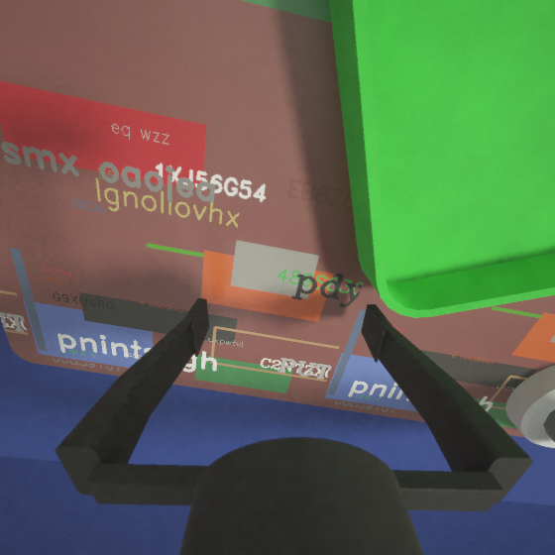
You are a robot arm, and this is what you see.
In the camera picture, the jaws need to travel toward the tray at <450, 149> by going up.
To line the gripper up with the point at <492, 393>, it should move 0.19 m to the right and 0.10 m down.
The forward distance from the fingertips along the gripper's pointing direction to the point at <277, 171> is 0.02 m.
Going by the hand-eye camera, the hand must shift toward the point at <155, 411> down.
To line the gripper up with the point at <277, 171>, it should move 0.01 m to the left and 0.09 m up.
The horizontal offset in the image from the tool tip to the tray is 0.09 m to the right.
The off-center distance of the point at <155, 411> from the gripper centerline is 0.13 m to the left.
